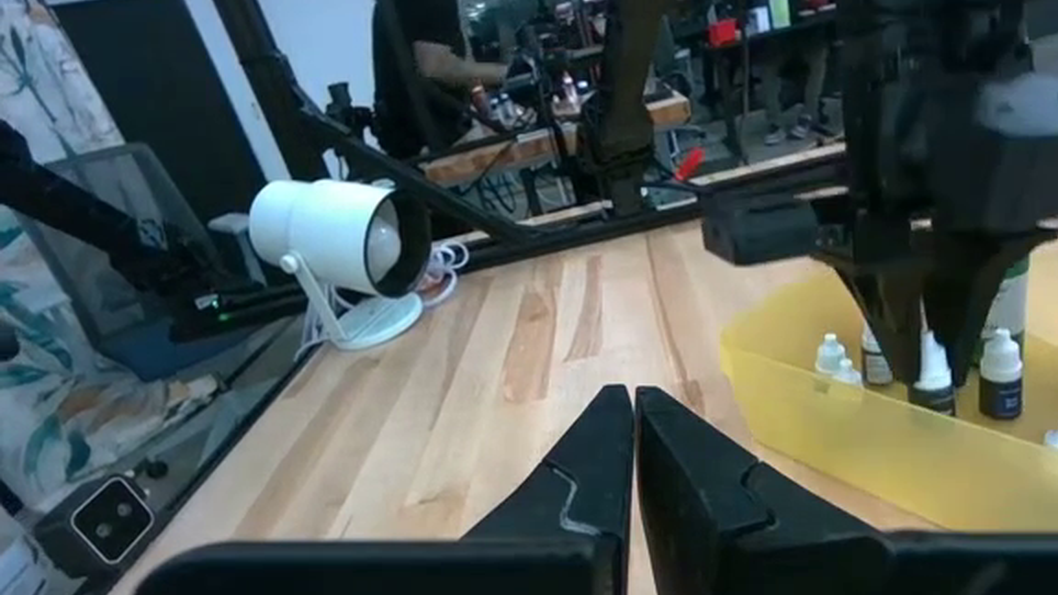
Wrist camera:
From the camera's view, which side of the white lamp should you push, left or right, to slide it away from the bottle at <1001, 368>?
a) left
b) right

b

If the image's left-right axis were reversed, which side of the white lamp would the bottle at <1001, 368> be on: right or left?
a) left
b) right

a

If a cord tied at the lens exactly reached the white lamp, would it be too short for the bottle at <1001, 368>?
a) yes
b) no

b

